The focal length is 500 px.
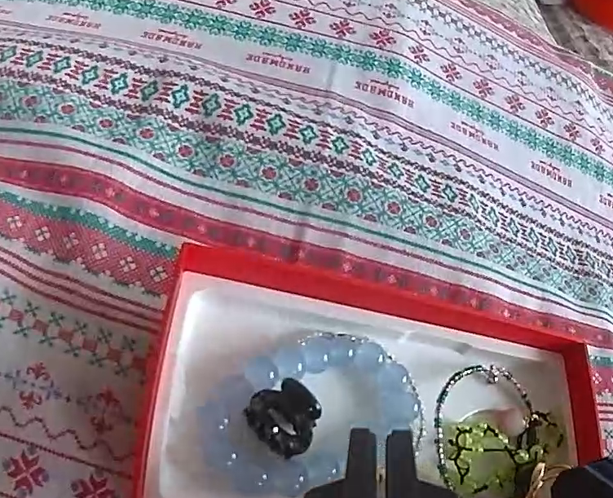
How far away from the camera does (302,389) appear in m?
0.149

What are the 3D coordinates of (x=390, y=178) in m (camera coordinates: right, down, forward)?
(0.044, -0.038, 0.265)

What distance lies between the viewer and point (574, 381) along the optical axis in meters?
0.194

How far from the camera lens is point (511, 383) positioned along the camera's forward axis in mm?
193

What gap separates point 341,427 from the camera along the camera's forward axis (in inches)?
6.49

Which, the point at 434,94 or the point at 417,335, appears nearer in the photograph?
the point at 417,335

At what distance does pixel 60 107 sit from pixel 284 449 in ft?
0.622

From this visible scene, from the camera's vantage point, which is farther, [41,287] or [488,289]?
[488,289]

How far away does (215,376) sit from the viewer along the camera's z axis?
160 millimetres

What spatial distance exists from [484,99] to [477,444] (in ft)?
0.852

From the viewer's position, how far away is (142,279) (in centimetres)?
21.0

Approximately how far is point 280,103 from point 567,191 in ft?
0.728

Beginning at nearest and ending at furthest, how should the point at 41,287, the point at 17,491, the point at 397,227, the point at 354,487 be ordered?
the point at 354,487 < the point at 17,491 < the point at 41,287 < the point at 397,227

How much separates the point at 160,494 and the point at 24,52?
0.235 m

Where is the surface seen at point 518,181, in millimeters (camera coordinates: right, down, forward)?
(145, -50, 325)

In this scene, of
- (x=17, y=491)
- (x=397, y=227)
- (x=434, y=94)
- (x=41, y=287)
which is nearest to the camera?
(x=17, y=491)

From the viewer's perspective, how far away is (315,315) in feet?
0.594

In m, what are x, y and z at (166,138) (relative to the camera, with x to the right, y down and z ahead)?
(-0.069, -0.055, 0.237)

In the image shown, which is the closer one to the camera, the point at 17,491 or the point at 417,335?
the point at 17,491

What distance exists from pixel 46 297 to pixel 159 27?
19.4 cm

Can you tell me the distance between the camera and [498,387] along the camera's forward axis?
19.1 cm

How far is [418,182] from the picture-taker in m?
0.277

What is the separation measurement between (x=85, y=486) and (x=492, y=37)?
1.330 feet
